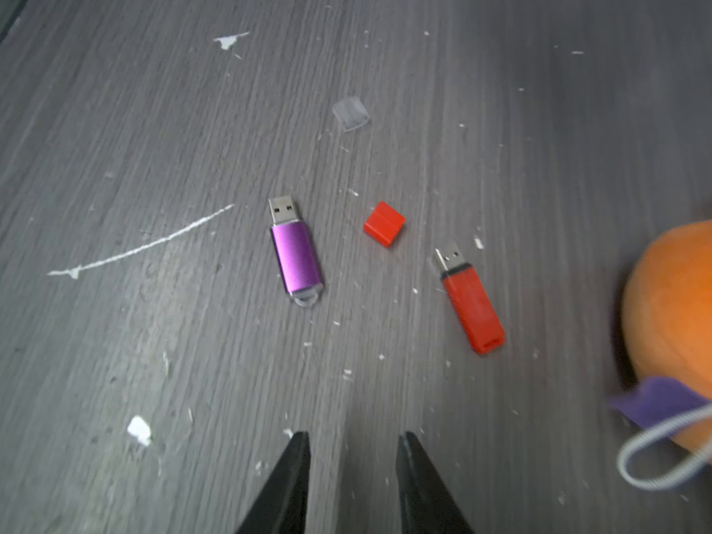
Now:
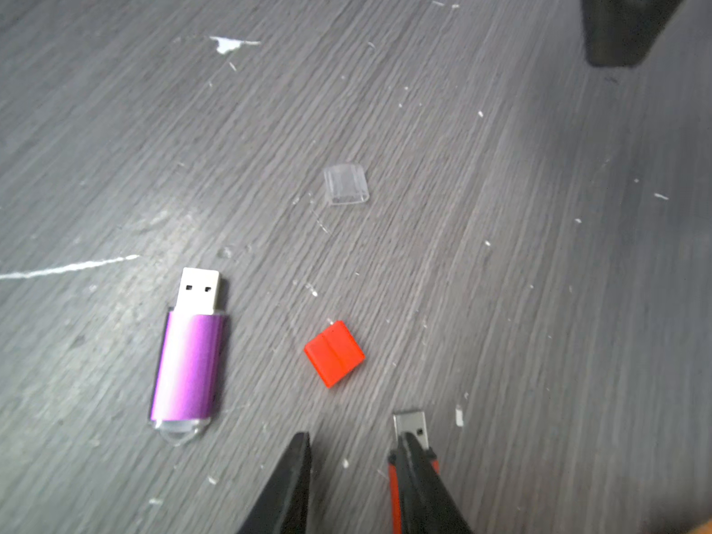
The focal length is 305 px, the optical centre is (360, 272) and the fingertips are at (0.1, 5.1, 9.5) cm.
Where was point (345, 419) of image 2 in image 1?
[405, 265]
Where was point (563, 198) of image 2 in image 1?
[505, 76]
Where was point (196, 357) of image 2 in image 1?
[299, 248]
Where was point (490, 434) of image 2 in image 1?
[502, 248]
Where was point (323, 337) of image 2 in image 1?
[374, 214]
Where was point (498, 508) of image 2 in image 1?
[521, 290]
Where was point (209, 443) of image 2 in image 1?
[326, 303]
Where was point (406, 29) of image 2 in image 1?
out of view
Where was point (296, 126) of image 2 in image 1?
[299, 84]
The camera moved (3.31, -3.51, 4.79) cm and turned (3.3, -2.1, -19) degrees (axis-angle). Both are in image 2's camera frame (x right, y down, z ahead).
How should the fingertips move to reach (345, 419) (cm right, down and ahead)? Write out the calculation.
In image 1: (405, 265)
Lens distortion: small, but non-square pixels can throw off triangulation
Estimated depth ≈ 11.0 cm
Right of the camera ≈ -0.5 cm
Down from the camera ≈ 4.9 cm
Offset = (right, down, depth) - fingertips = (-0.5, 4.9, 11.0) - (0.1, 5.1, 9.5) = (-0.6, -0.2, 1.5) cm
Would closing now pinch that exact spot? maybe
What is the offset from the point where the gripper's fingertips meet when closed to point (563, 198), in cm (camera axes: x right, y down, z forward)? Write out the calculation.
In image 1: (505, 76)
Lens distortion: small, but non-square pixels can throw off triangulation
Estimated depth ≈ 16.0 cm
Right of the camera ≈ 10.7 cm
Down from the camera ≈ -3.7 cm
Offset = (right, down, depth) - fingertips = (10.7, -3.7, 16.0) - (0.1, 5.1, 9.5) = (10.6, -8.8, 6.5) cm
Would closing now pinch that exact spot? no
